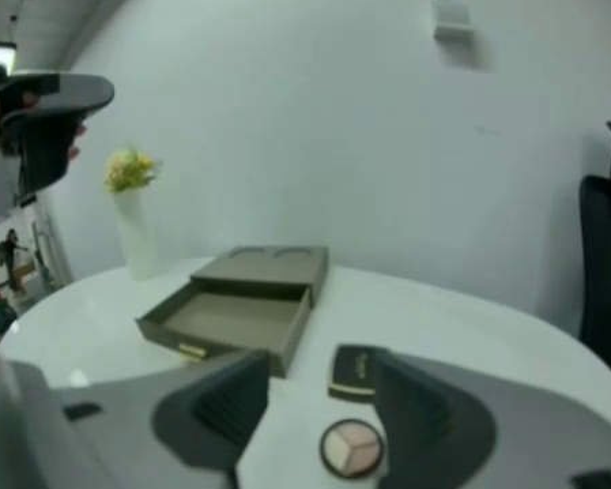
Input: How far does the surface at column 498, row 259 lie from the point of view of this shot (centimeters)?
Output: Roughly 38.7 cm.
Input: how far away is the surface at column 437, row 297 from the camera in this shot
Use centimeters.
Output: 32.3 cm from the camera.
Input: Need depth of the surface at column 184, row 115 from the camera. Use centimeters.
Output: Depth: 54.2 cm.
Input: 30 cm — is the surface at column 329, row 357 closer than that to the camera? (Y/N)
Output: Y
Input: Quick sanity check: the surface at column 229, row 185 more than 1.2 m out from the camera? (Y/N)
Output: N
